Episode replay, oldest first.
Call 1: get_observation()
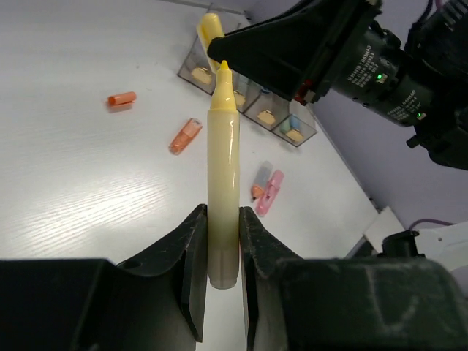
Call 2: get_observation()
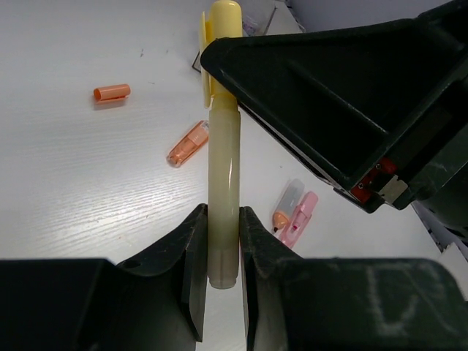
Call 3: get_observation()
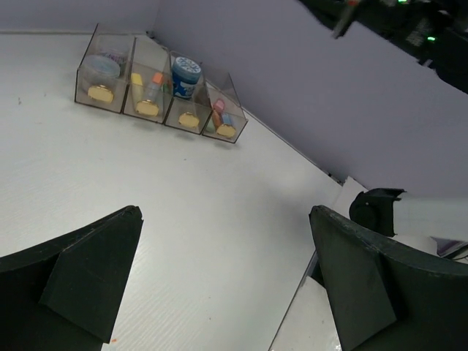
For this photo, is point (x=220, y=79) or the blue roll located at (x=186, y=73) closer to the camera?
The blue roll located at (x=186, y=73)
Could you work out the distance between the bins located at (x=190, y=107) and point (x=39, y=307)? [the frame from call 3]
19.6 inches
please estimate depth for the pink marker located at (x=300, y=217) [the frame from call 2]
16.2 inches
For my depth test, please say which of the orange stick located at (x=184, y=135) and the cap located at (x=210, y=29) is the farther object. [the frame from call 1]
The orange stick
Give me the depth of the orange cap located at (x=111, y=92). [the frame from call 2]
13.3 inches
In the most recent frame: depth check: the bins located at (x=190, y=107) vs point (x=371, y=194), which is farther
The bins located at (x=190, y=107)
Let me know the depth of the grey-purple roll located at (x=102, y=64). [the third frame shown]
19.9 inches
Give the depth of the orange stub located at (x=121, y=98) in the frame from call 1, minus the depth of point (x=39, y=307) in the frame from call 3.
14.0 inches
